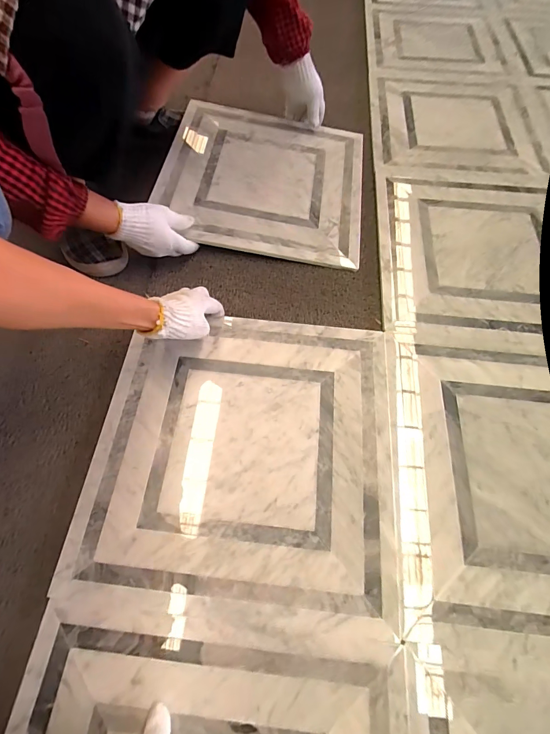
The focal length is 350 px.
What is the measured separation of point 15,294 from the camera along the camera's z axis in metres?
0.29

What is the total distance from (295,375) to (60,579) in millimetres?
384

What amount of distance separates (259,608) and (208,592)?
0.202 ft

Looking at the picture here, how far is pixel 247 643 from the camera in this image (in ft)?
1.29

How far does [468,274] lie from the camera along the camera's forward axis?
631mm

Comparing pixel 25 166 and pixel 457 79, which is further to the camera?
pixel 457 79

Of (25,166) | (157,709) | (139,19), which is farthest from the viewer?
(139,19)

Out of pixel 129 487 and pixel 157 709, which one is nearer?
pixel 157 709

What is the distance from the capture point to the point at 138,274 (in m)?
0.62

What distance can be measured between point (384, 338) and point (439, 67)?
921 millimetres

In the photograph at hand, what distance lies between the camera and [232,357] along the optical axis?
544 millimetres

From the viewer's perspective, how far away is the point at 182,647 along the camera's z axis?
388 millimetres

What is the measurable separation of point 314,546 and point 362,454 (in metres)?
0.13

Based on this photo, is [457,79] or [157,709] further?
[457,79]

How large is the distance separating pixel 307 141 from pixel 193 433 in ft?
2.27

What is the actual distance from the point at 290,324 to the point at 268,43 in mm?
564

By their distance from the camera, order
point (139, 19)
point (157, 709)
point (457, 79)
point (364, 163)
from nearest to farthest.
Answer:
point (157, 709), point (139, 19), point (364, 163), point (457, 79)

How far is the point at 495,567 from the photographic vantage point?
0.43 meters

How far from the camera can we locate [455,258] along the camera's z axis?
0.65 metres

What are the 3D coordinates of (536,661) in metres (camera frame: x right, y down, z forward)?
(0.285, 0.321, 0.397)

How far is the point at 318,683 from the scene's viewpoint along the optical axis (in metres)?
0.38

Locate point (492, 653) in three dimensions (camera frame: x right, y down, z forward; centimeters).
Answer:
(23.6, 31.2, 39.6)

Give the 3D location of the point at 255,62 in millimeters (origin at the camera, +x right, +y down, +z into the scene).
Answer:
(-55, -851, 959)
